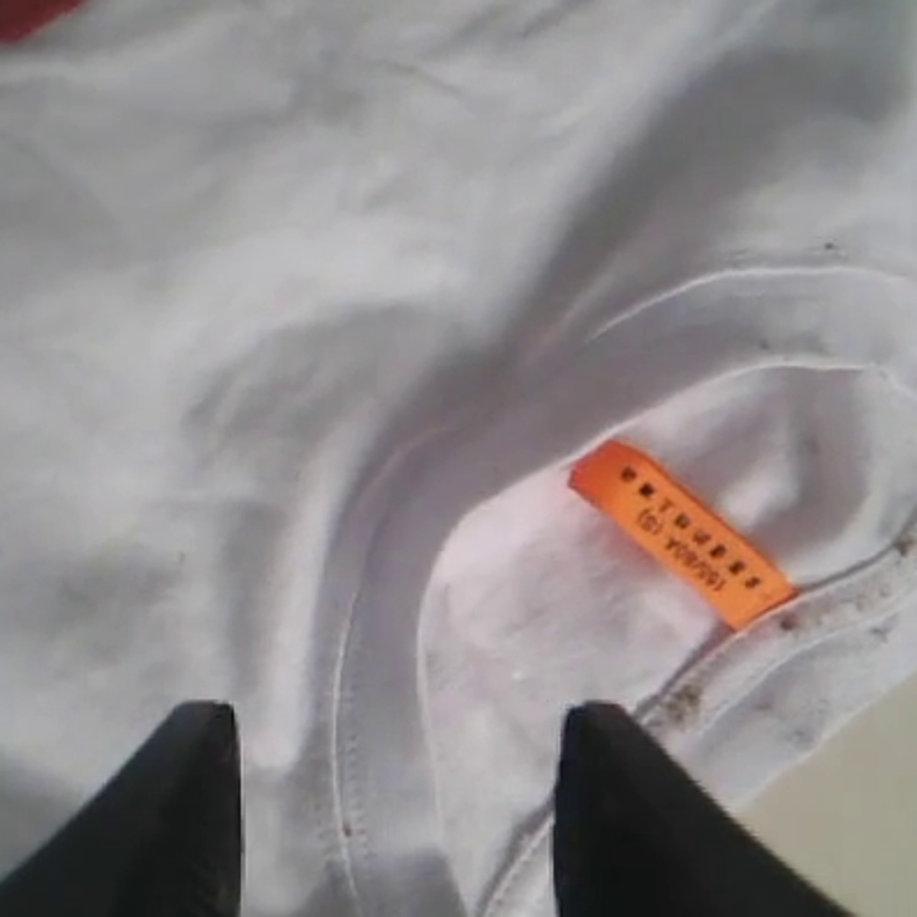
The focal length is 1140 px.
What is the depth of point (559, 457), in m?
0.20
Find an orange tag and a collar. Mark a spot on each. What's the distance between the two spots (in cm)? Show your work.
Orange tag: pixel (675, 533), depth ≈ 20.8 cm
Collar: pixel (373, 631), depth ≈ 19.6 cm
Gap in the image plane ≈ 5.7 cm
Depth gap = 20.8 − 19.6 = 1.2 cm
Straight-line distance = √(gap in the image plane² + depth gap²) = √(5.7² + 1.2²) = 5.8 cm
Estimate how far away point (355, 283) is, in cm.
20.1
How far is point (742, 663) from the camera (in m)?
0.22
